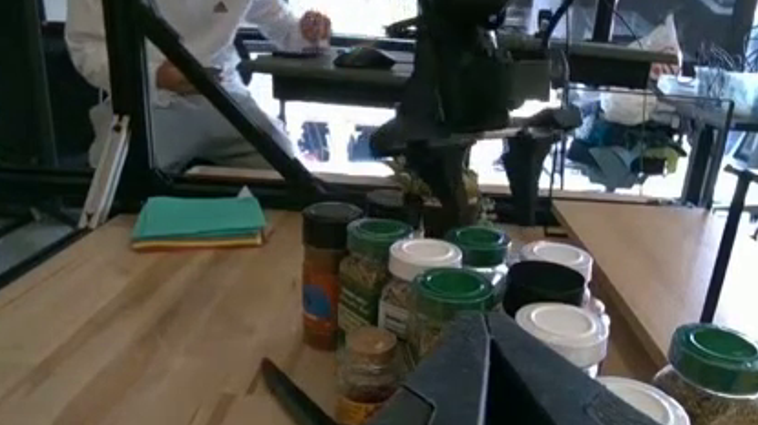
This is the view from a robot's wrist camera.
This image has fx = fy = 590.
<question>Which one's closer to the fingers, the white-capped jar located at column 421, row 254 or the black cap located at column 331, row 216?</question>
<answer>The white-capped jar.</answer>
<question>Is the green-capped jar located at column 364, row 272 less than 39 cm away from the gripper tips or not? Yes or no?</question>
<answer>Yes.</answer>
